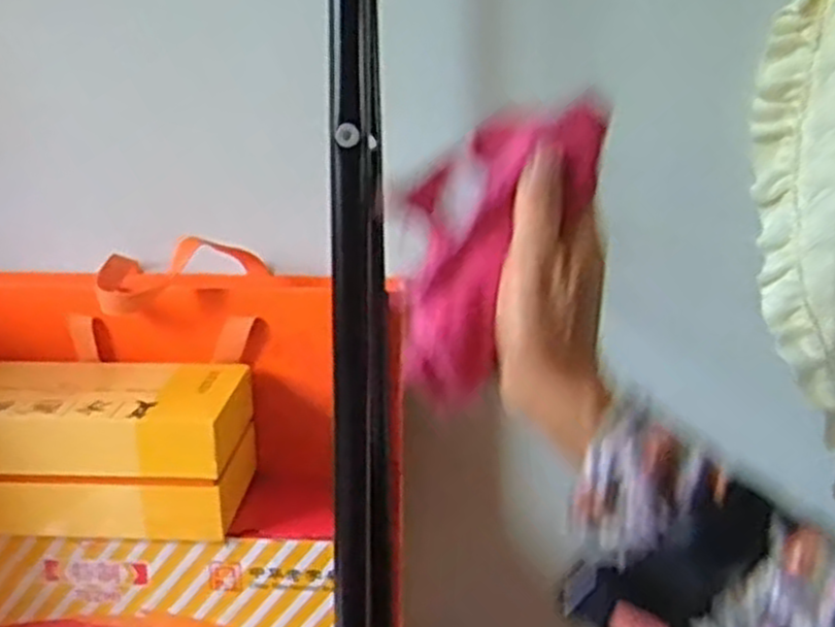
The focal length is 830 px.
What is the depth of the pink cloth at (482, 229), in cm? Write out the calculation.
Edges: (588, 93), (417, 388)
Real span ≈ 16.7 cm
Apparent span = √((588 - 417)² + (388 - 93)²) = 341 px
Depth = focal length · real span / apparent span = 830 · 16.7 / 341 = 40.6 cm
